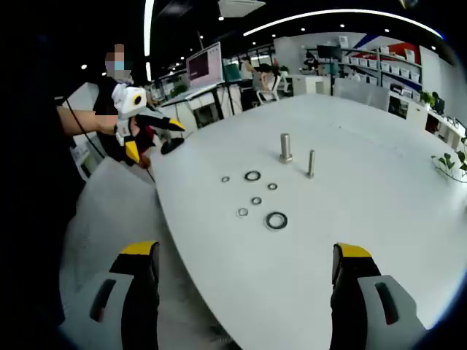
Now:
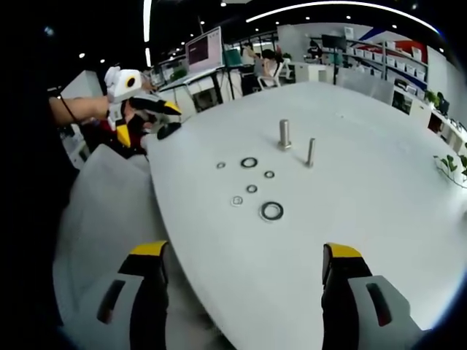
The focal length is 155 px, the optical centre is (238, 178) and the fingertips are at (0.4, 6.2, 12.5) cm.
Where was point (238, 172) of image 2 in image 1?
[242, 185]
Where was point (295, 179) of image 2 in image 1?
[297, 190]
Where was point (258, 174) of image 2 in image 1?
[262, 186]
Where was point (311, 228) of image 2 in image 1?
[314, 235]
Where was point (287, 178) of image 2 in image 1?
[290, 189]
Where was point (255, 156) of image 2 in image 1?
[258, 169]
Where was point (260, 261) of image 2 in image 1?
[266, 268]
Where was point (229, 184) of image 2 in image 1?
[234, 197]
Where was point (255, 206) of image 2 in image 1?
[260, 217]
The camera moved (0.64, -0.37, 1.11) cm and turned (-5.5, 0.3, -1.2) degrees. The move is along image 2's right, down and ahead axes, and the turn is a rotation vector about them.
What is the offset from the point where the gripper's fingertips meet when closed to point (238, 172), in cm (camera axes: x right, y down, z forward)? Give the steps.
In image 1: (242, 185)
Lens distortion: small
Corrected for the turn = (242, 185) rotated by (5.5, -0.3, 1.2) degrees = (241, 170)
Parallax in x = 241 - 238 = 3 px, too small to triangulate
Estimated depth ≈ 29.9 cm
Right of the camera = (x - centre x) * depth / focal length = (238 - 238) * 29.9 / 155 = 0.0 cm
Down from the camera = (y - centre y) * depth / focal length = (172 - 178) * 29.9 / 155 = -1.2 cm
From the fingertips = (right, down, depth) - fingertips = (0.0, -1.2, 29.9) - (0.4, 6.2, 12.5) = (-0.4, -7.4, 17.4) cm
Between the fingers? no
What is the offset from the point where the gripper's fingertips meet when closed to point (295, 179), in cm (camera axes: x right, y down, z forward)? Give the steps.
In image 1: (297, 190)
Lens distortion: small
Corrected for the turn = (297, 190) rotated by (5.5, -0.3, 1.2) degrees = (296, 176)
Parallax in y = 176 - 179 = -3 px, too small to triangulate
Estimated depth ≈ 25.9 cm
Right of the camera ≈ 9.9 cm
Down from the camera ≈ 0.2 cm
From the fingertips = (right, down, depth) - fingertips = (9.9, 0.2, 25.9) - (0.4, 6.2, 12.5) = (9.5, -6.0, 13.4) cm
Between the fingers? no
